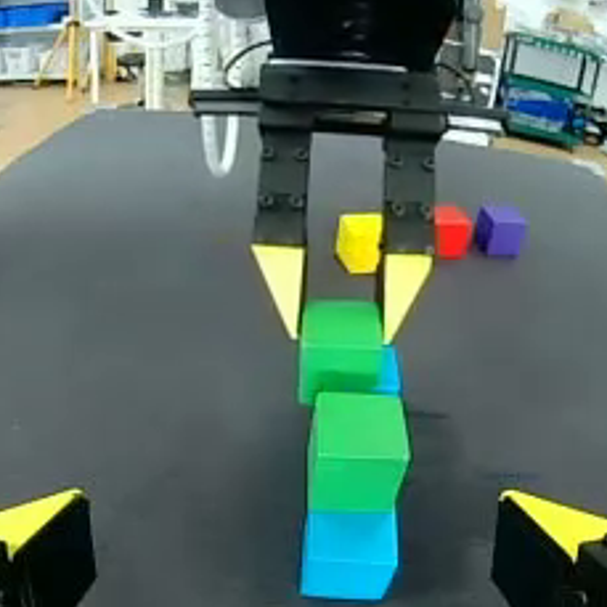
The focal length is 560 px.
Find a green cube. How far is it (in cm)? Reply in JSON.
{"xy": [359, 441], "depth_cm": 17.3}
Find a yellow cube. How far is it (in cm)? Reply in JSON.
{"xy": [359, 229], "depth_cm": 37.6}
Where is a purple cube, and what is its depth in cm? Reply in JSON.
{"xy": [499, 229], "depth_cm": 41.3}
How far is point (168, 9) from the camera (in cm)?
227.2
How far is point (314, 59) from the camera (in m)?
0.20
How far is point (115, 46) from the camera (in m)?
3.58
